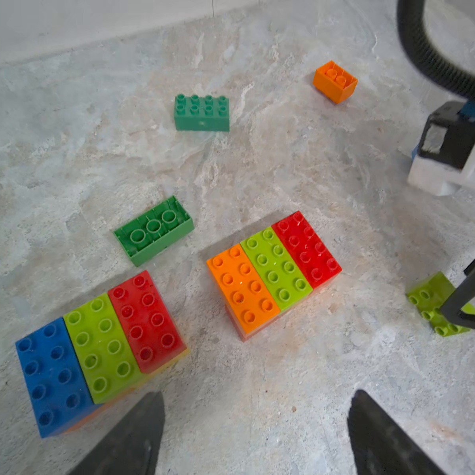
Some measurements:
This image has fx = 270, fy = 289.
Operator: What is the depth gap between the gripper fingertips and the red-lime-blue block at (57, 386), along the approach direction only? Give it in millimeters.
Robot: 52 millimeters
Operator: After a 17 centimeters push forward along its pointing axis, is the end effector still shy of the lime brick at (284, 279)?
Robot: no
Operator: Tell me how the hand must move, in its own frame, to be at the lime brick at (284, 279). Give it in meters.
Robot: right 0.022 meters / down 0.028 meters / forward 0.116 meters
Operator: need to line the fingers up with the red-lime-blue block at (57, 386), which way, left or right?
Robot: left
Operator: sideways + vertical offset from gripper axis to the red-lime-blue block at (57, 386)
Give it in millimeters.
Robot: left 128 millimeters / down 63 millimeters
